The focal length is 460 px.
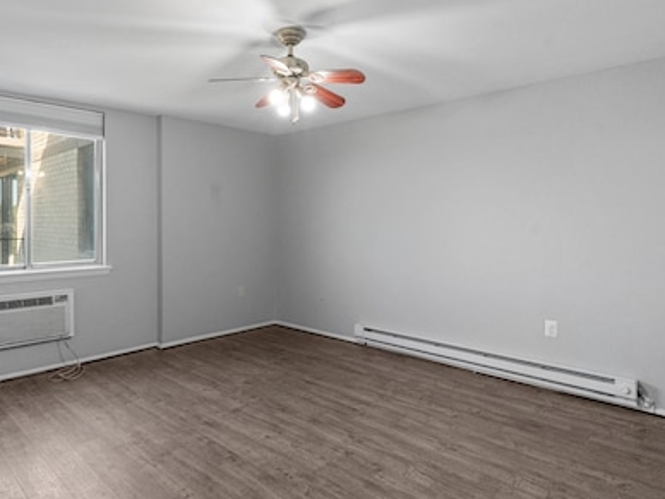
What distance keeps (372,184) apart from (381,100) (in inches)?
39.5

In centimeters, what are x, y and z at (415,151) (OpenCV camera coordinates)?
(84, -101, 466)

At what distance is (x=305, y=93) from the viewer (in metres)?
2.96

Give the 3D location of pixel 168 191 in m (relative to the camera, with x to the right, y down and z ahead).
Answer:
(-1.80, -0.65, 4.95)

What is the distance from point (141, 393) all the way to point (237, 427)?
1060 mm

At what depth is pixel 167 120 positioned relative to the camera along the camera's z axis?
4.87 meters

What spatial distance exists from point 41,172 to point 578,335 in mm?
4894

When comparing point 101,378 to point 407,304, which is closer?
point 101,378

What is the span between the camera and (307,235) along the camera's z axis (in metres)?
5.75

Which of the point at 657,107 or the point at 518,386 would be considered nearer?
the point at 657,107

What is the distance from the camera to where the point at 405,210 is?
479cm

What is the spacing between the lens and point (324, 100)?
9.88ft

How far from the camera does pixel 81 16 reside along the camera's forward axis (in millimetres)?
2433

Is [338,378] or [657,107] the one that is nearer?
[657,107]

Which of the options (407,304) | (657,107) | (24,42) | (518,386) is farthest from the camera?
(407,304)

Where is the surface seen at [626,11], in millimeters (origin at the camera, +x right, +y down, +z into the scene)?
(1635, -1337, 2533)

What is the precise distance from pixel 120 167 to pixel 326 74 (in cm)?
292

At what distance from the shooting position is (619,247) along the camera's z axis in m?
3.57

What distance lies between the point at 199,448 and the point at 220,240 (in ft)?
9.73

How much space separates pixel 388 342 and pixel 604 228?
230 centimetres

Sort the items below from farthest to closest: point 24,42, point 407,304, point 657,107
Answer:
1. point 407,304
2. point 657,107
3. point 24,42

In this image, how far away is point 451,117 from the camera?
4372 millimetres

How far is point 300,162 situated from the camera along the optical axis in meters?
5.74
